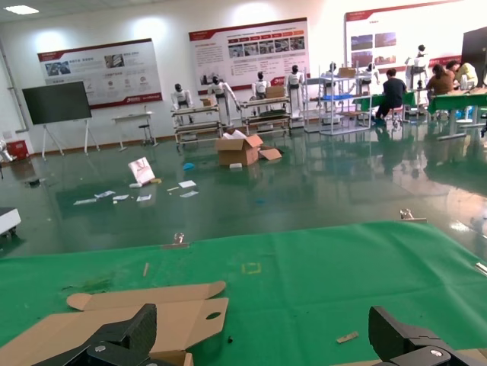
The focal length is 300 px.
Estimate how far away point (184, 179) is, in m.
4.343
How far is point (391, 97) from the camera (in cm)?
586.5
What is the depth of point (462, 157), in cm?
409.1
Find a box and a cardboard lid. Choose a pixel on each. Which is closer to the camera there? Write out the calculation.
Box: at (236, 150), depth: about 431.9 cm
Cardboard lid: at (176, 293), depth: about 56.6 cm
Depths: 56.6 < 431.9
Answer: cardboard lid
